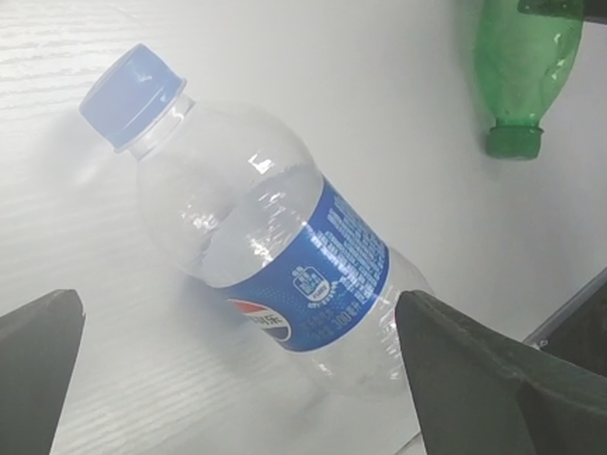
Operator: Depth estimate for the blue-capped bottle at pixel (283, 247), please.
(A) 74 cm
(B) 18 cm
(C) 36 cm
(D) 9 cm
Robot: (B) 18 cm
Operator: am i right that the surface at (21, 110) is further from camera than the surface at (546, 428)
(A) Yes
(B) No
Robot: (A) Yes
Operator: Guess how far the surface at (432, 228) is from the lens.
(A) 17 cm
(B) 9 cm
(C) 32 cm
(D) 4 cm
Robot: (C) 32 cm
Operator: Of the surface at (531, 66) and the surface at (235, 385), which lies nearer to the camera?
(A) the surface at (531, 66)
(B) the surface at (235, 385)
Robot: (B) the surface at (235, 385)
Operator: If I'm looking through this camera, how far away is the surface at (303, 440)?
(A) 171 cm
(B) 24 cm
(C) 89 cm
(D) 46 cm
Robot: (B) 24 cm
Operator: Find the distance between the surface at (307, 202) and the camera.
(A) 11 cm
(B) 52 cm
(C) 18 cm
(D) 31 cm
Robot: (C) 18 cm
